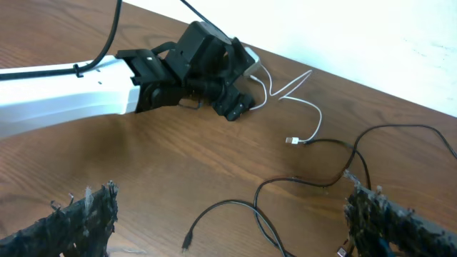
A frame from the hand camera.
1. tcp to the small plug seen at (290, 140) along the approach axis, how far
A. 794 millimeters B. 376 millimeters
B.
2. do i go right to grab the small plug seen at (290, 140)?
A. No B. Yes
B.
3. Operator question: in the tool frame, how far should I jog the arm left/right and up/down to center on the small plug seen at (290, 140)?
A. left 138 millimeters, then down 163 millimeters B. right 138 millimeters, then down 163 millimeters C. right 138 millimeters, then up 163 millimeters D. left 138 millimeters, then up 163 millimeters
B.
